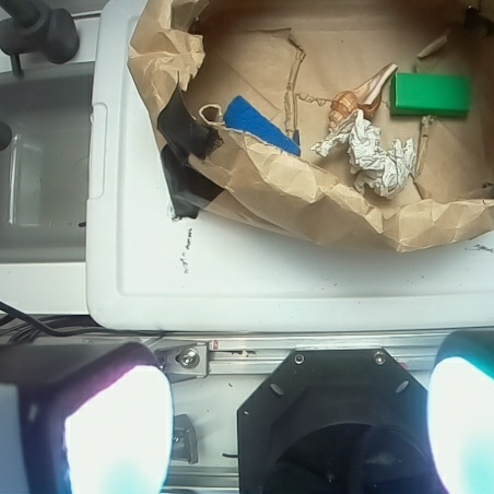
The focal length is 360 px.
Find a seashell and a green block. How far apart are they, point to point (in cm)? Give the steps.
Seashell: pixel (365, 97), depth ≈ 28.4 cm
Green block: pixel (419, 94), depth ≈ 28.4 cm
Offset in the image plane ≈ 4.3 cm
Depth offset = 28.4 - 28.4 = 0.0 cm
Straight-line distance = √(offset in the image plane² + depth offset²) = √(4.3² + 0.0²) = 4.3 cm
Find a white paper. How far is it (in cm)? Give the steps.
Location: (385, 171)
Edges: (340, 124), (404, 182)
Size in pixels = √((404 - 340)² + (182 - 124)²) = 86 px
True size ≈ 6.5 cm
Depth = focal length · true size / size in pixels = 360 · 6.5 / 86 = 27.2 cm
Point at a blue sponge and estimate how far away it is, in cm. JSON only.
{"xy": [242, 117], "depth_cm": 27.7}
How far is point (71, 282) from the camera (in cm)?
30.8
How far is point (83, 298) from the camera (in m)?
0.31
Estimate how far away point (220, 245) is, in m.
0.29
